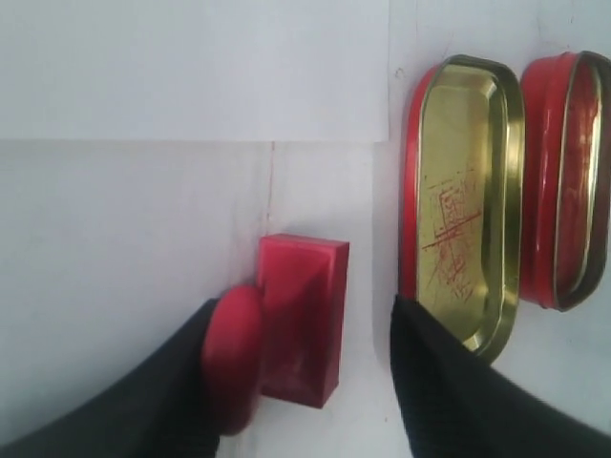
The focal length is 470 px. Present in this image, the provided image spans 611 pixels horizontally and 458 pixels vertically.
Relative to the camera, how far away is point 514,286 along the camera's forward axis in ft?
0.767

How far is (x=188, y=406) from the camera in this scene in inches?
3.33

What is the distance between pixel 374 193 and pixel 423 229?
0.034m

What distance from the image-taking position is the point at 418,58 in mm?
178

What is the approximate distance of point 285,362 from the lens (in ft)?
0.396

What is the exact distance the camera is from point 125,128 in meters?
0.109

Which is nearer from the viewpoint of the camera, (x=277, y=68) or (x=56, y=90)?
(x=56, y=90)

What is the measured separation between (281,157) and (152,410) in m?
0.084

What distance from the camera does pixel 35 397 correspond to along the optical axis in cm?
10.1

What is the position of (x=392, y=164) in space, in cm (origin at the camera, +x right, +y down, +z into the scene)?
(3.3, -1.6, 17.4)

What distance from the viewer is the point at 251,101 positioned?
130mm

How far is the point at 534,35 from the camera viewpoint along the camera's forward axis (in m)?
0.245

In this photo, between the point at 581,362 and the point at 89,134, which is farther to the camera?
the point at 581,362

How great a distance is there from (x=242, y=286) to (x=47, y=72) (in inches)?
2.55

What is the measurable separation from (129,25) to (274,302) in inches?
2.92

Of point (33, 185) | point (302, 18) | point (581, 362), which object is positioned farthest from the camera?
point (581, 362)

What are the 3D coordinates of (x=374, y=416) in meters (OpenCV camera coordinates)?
(0.027, 0.079, 0.179)

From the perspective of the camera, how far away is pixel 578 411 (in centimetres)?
35.3

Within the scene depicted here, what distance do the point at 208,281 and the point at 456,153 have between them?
0.127 meters

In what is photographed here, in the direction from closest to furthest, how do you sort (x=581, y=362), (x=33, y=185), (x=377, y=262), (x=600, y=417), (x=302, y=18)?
1. (x=33, y=185)
2. (x=302, y=18)
3. (x=377, y=262)
4. (x=581, y=362)
5. (x=600, y=417)

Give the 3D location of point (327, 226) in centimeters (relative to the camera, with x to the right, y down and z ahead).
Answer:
(0.8, 0.6, 15.4)

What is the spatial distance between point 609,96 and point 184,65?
0.268 m

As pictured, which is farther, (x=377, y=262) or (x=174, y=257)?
(x=377, y=262)
